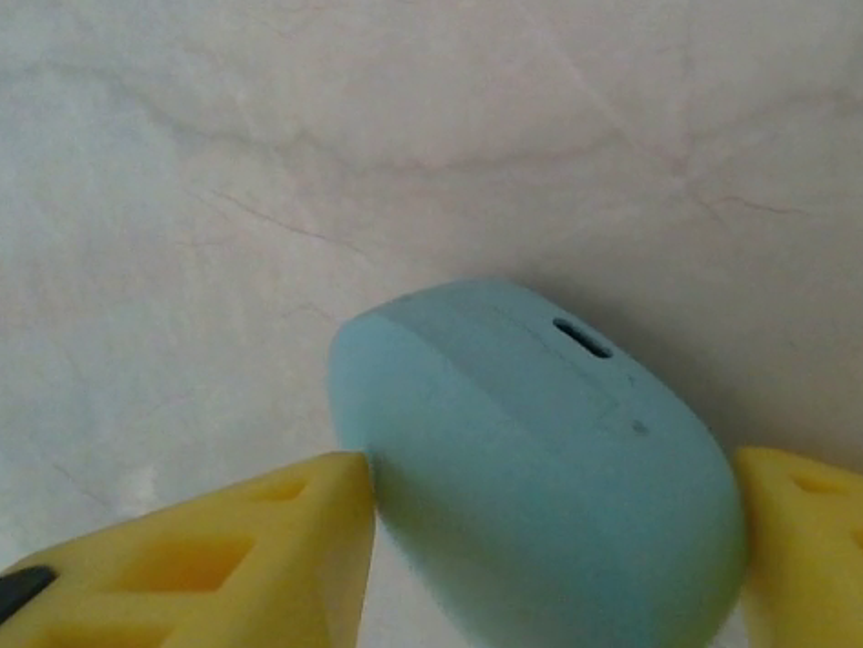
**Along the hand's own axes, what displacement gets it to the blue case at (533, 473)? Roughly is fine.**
2 millimetres to the left, 14 millimetres up and 11 millimetres back

